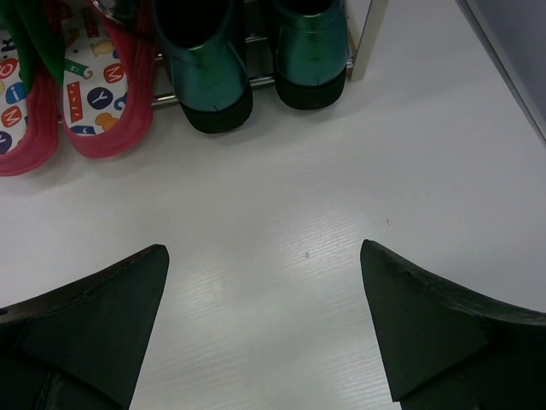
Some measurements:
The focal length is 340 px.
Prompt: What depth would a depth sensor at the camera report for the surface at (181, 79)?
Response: As far as I can tell, the surface at (181, 79) is 283 millimetres from the camera.

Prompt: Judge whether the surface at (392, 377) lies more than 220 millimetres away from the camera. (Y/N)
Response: N.

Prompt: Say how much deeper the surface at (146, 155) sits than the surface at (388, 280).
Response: Taking the surface at (388, 280) as the reference, the surface at (146, 155) is farther away by 265 millimetres.

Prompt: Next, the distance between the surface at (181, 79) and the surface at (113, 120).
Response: The surface at (113, 120) lies at a distance from the surface at (181, 79) of about 83 millimetres.

